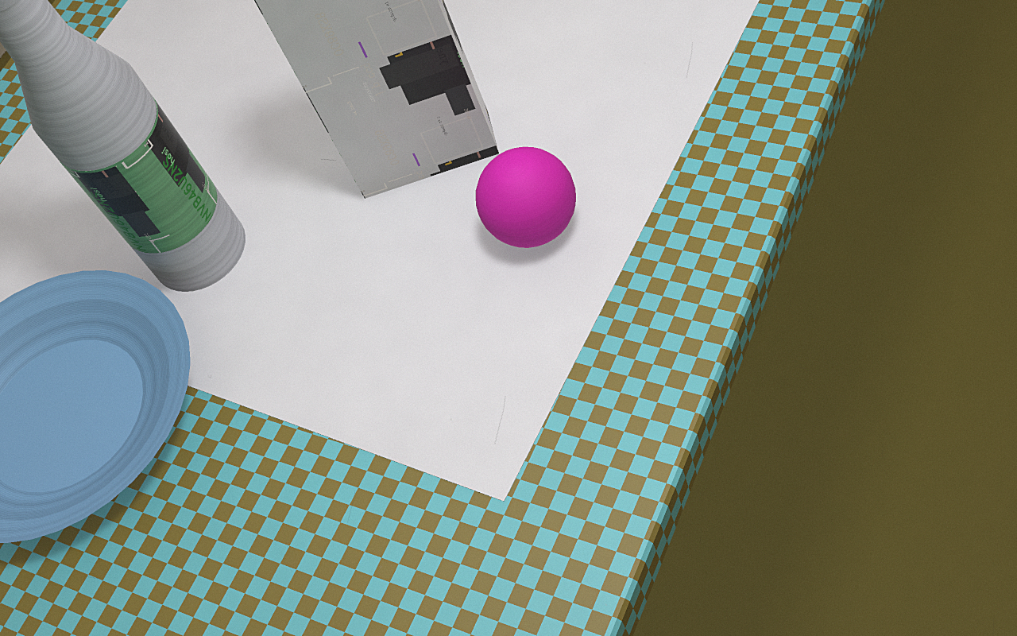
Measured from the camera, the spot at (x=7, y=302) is 78.5 centimetres away.
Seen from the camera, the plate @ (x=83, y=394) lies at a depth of 75.5 centimetres.
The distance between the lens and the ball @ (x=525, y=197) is 69.2 centimetres.
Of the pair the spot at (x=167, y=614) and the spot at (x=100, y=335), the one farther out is the spot at (x=100, y=335).
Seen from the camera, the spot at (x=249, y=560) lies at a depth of 67.3 centimetres.
